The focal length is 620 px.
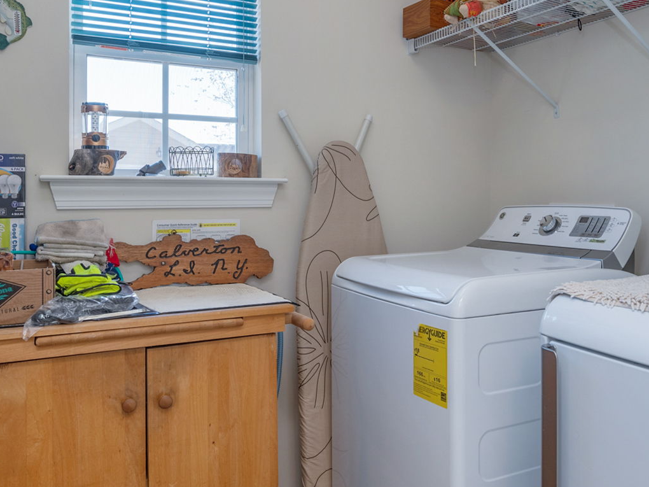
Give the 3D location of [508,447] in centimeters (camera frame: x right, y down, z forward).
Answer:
(44, 48, 150)

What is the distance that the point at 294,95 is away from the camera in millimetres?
2232

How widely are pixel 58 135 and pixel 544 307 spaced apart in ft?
4.89

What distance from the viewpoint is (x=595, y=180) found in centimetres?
210

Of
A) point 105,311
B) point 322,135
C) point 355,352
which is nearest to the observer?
point 105,311

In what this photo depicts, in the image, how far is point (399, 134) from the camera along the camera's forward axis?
244 centimetres

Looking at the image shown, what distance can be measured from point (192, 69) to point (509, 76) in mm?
1279

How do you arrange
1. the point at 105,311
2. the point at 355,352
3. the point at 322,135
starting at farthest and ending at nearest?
1. the point at 322,135
2. the point at 355,352
3. the point at 105,311

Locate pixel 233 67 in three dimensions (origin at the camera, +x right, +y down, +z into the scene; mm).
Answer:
(-326, -643, 2248)

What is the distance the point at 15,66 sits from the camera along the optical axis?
6.14 feet

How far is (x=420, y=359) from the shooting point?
1564 mm

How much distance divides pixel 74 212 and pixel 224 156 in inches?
19.3

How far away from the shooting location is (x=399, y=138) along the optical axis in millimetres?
2446

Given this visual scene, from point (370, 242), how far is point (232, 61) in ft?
2.70

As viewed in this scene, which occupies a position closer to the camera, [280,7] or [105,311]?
[105,311]

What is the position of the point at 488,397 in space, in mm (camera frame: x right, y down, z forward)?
(390, 356, 1471)

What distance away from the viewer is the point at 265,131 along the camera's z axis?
7.19 ft

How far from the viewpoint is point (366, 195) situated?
91.3 inches

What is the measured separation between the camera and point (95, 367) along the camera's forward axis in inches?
61.9

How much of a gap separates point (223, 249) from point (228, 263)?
0.05 meters

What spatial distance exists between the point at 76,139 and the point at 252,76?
629mm

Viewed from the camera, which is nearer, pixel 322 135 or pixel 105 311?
pixel 105 311

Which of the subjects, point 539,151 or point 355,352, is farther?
point 539,151
